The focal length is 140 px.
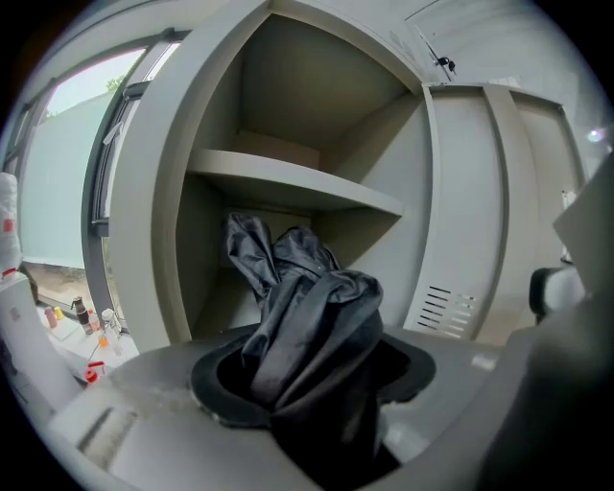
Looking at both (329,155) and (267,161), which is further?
(329,155)

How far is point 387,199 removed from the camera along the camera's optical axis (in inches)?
7.28

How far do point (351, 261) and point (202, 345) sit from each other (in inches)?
11.27

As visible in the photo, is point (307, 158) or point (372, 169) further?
point (307, 158)

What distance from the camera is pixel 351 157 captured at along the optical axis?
303mm

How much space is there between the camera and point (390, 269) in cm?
21.8

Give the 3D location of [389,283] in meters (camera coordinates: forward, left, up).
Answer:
(0.216, -0.133, -0.059)

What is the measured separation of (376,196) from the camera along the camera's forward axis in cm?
17.6

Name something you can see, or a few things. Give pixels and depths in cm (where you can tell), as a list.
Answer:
- shelf (287, 177): 13.3 cm
- folded black umbrella (307, 317)

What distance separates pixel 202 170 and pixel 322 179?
118mm

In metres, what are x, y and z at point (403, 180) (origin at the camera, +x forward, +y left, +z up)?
(0.196, -0.151, 0.107)

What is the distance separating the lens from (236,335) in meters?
0.07

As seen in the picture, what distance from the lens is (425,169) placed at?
16.0 centimetres

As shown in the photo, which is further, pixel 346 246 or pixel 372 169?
pixel 346 246

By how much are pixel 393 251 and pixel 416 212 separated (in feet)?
0.23

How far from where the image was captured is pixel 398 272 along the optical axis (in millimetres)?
204

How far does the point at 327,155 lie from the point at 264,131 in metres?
0.21

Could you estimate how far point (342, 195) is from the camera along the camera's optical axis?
0.16 meters
